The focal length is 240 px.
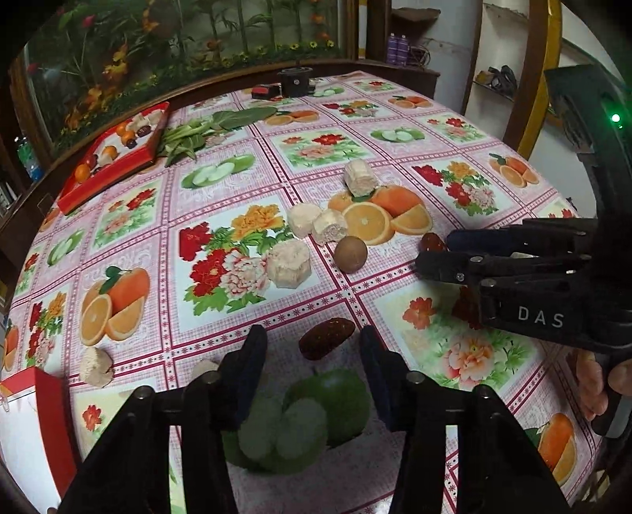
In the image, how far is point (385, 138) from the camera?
272 mm

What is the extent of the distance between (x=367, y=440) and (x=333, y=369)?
0.141 ft

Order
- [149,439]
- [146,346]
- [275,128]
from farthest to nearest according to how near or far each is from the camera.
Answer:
1. [275,128]
2. [146,346]
3. [149,439]

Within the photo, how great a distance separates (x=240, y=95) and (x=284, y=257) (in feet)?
1.609

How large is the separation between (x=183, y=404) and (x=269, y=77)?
4.207ft

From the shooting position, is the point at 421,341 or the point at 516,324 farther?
the point at 421,341

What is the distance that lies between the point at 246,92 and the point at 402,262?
1.727 ft

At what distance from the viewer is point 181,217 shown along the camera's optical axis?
0.195 metres

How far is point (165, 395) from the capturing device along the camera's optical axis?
7.0cm

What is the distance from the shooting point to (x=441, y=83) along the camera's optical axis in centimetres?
106.3

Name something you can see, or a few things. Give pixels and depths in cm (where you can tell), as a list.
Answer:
- dark red date (327, 343): 11.9 cm
- red tray (47, 411)
- brown round fruit (350, 254): 14.4 cm

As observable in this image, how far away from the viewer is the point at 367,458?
0.091 metres

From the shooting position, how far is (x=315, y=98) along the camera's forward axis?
39.1 centimetres

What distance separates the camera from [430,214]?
0.189m

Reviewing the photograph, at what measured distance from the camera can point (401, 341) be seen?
0.128 meters

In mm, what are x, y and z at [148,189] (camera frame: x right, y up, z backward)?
(-197, 95, -233)

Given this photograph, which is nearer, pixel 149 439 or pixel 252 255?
pixel 149 439

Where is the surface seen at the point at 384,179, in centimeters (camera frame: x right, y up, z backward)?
(6.8, 8.5, -21.7)
